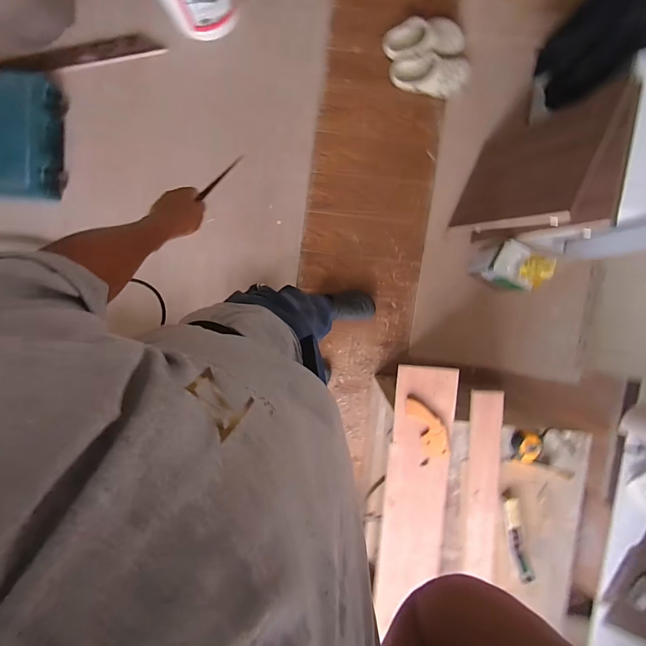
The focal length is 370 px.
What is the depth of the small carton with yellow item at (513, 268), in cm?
125.2
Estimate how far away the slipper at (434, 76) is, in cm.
129.2
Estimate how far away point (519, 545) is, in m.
0.904
